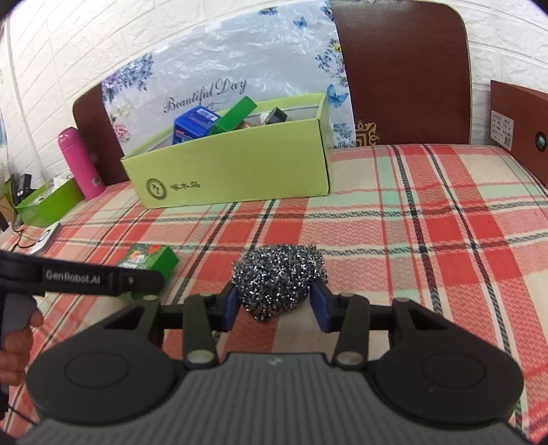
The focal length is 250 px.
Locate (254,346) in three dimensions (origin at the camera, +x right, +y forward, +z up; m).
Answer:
(-0.014, 0.156, -0.083)

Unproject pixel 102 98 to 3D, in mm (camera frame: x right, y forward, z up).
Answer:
(-388, 424, 279)

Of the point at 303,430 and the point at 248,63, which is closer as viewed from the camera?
the point at 303,430

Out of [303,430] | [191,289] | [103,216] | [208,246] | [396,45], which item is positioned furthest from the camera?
[103,216]

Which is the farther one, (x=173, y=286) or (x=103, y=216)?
(x=103, y=216)

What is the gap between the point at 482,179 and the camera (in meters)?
0.230

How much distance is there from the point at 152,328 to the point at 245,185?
23.5 centimetres

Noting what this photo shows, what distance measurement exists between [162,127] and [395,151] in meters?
0.418

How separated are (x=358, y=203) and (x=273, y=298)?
0.167m

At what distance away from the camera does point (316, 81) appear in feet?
1.115

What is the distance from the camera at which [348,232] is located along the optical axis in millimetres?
228

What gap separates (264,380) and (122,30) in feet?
2.003

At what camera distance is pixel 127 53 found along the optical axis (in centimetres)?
37.4

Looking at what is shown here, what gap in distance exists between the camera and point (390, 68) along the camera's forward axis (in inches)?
11.75

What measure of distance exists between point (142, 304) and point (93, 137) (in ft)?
2.077

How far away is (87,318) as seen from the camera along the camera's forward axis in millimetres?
199

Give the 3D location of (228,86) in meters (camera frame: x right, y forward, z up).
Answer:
(-0.076, 0.372, 0.224)

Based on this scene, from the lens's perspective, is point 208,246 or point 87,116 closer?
point 208,246

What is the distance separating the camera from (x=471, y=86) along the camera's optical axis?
267mm

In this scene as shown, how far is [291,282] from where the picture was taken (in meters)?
0.130

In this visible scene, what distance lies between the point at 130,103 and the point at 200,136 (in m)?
0.268

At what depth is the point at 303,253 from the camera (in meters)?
0.142

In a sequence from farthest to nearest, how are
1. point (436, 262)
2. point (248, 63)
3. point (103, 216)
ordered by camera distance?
point (103, 216) → point (248, 63) → point (436, 262)
